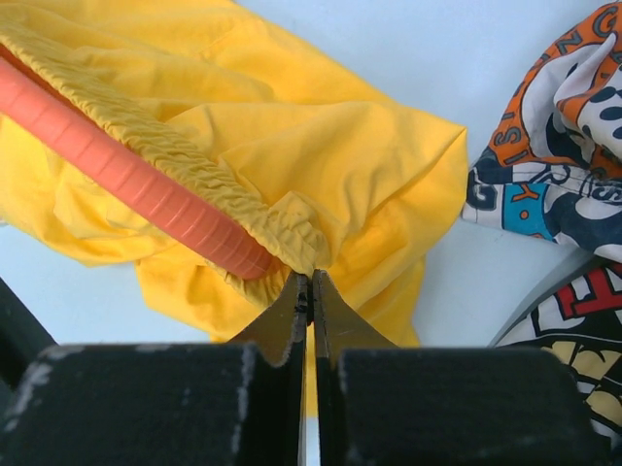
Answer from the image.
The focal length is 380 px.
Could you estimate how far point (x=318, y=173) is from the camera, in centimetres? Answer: 22.9 centimeters.
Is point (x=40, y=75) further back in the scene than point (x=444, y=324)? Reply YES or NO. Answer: NO.
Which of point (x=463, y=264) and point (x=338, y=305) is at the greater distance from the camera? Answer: Point (x=463, y=264).
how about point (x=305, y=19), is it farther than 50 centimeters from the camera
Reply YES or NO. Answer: NO.
